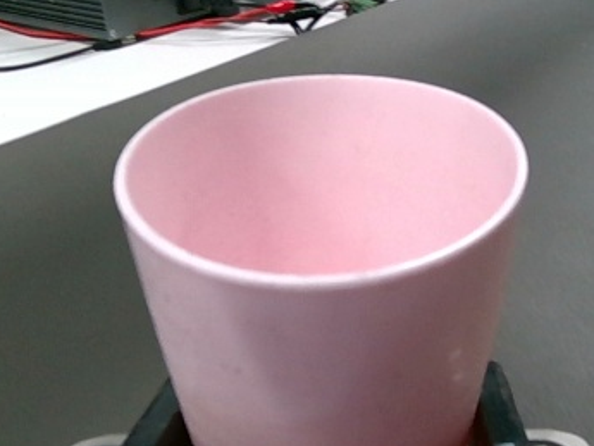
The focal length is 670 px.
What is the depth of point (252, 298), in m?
0.088
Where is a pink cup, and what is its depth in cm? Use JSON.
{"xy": [317, 221], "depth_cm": 15.4}
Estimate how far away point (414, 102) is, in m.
0.141
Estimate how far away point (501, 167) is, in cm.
12.4
